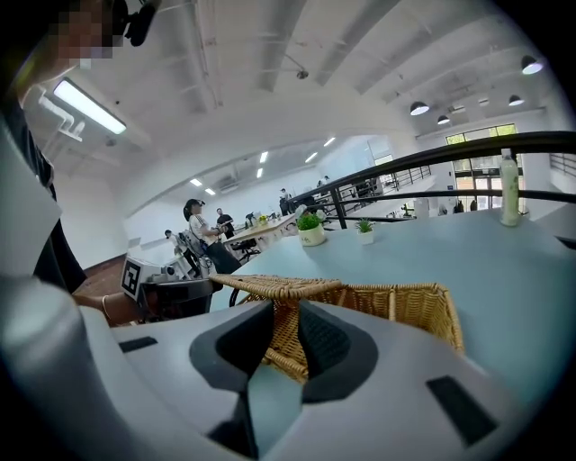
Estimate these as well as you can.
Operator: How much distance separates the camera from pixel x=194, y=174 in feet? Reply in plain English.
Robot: The camera is separated from pixel x=194, y=174 by 6.9 feet.
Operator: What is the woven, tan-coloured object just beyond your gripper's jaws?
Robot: It is a wicker basket.
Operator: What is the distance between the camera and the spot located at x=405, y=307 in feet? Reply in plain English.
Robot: Relative to the camera, the spot located at x=405, y=307 sits at a depth of 0.4 feet.
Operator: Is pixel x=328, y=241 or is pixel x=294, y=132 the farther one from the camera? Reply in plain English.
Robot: Between pixel x=328, y=241 and pixel x=294, y=132, the one lying at greater depth is pixel x=294, y=132.
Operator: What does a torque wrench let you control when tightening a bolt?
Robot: The tightening torque applied
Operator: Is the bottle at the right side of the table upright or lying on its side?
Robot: The bottle is standing upright.
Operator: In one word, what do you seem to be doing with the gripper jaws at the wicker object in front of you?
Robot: Grasping
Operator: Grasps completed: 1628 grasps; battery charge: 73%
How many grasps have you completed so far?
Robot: You have completed 1628 grasps.
